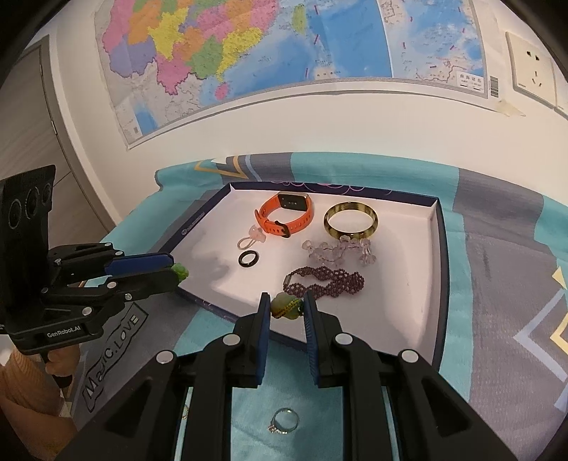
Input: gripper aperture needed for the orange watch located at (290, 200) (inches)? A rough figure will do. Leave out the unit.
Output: 3
